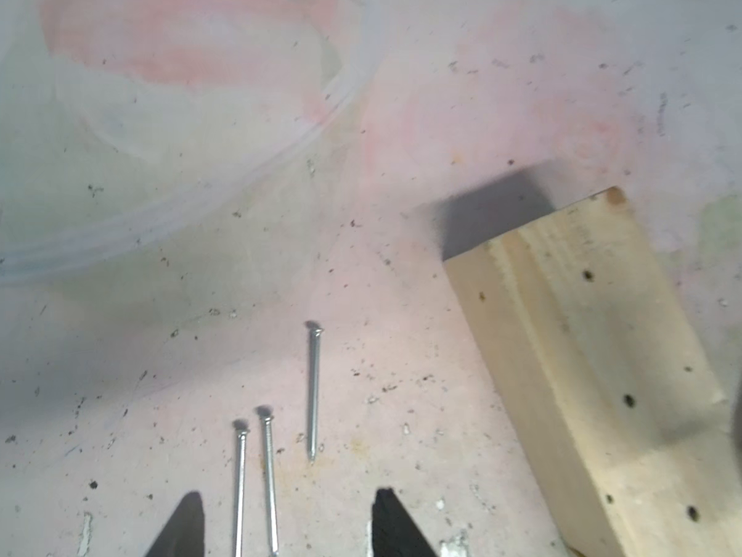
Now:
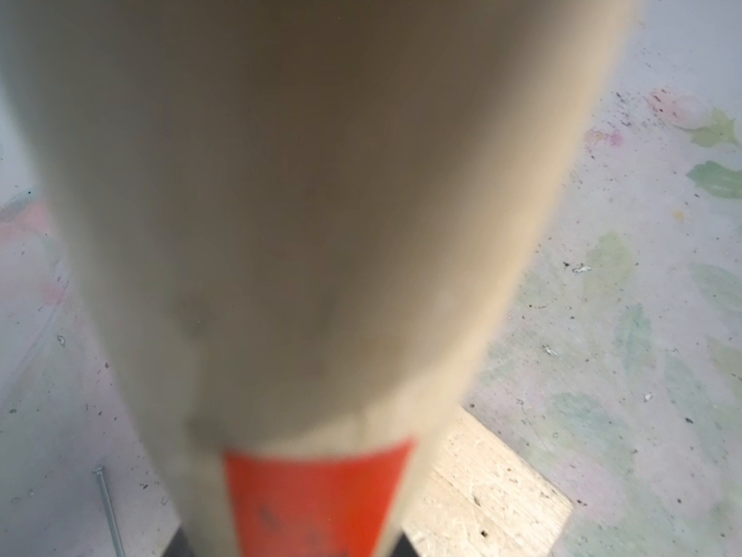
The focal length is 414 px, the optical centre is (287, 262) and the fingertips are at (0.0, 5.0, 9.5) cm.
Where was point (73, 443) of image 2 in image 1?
[293, 286]
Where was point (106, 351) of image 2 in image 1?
[358, 208]
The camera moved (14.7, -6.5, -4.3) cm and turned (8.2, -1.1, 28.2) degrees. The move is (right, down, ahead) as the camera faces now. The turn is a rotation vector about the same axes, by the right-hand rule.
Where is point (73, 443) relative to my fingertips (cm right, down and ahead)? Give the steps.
Same point in image 1: (293, 286)
Lens distortion: small
With the camera's turn undone = (293, 286) rotated by (-8.2, 1.1, -28.2) degrees = (326, 336)
Parallax in x = 326 − 73 = 253 px
Pixels from centre = 326 − 287 = 39 px
Depth = (focal length × move right − pixels from centre × move ahead) ÷ parallax = (414 × 14.7 − 39 × (-4.3)) ÷ 253 = (6085.8 − (-167.7)) ÷ 253 = 6253.5 ÷ 253 = 24.7 cm
Right of the camera ≈ -12.7 cm
Down from the camera ≈ 10.0 cm
Offset = (right, down, depth) − fingertips = (-12.7, 10.0, 24.7) − (0.0, 5.0, 9.5) = (-12.7, 5.0, 15.2) cm
Between the fingers? no
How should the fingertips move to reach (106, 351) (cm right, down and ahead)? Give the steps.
Same point in image 1: (358, 208)
Lens distortion: small
With the camera's turn undone = (358, 208) rotated by (-8.2, 1.1, -28.2) degrees = (345, 236)
Parallax in x = 345 − 106 = 239 px
Pixels from centre = 345 − 287 = 58 px
Depth = (focal length × move right − pixels from centre × move ahead) ÷ parallax = (414 × 14.7 − 58 × (-4.3)) ÷ 239 = (6085.8 − (-249.4)) ÷ 239 = 6335.2 ÷ 239 = 26.5 cm
Right of the camera ≈ -11.5 cm
Down from the camera ≈ 5.3 cm
Offset = (right, down, depth) − fingertips = (-11.5, 5.3, 26.5) − (0.0, 5.0, 9.5) = (-11.5, 0.3, 17.0) cm
Between the fingers? no
